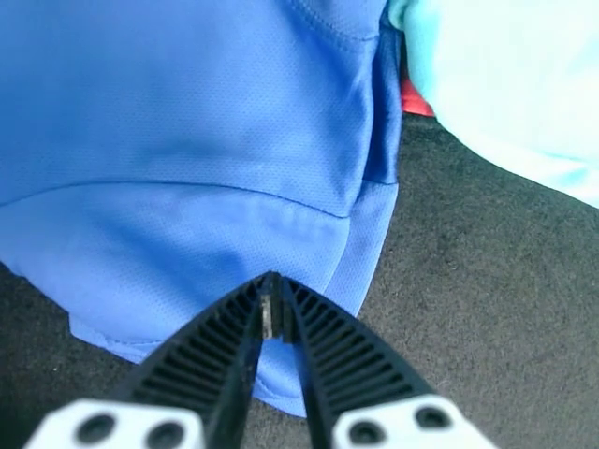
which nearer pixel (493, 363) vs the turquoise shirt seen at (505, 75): turquoise shirt seen at (505, 75)
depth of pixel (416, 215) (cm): 18.8
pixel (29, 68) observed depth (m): 0.160
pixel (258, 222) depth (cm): 17.0
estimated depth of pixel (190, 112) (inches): 6.5
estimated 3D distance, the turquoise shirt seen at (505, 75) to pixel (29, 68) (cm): 16.9
